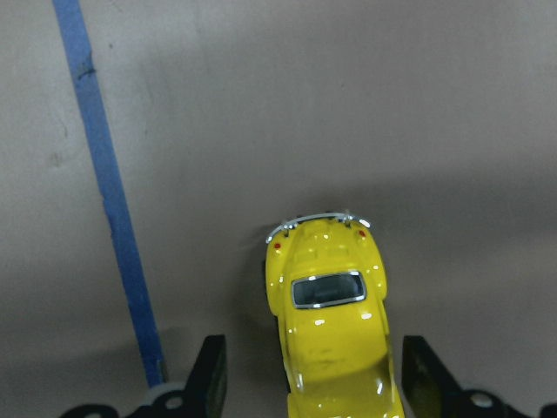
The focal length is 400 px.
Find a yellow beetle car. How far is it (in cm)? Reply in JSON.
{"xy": [325, 280], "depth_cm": 14.5}
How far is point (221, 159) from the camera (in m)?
0.172
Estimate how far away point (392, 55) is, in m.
0.164
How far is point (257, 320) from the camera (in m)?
0.184
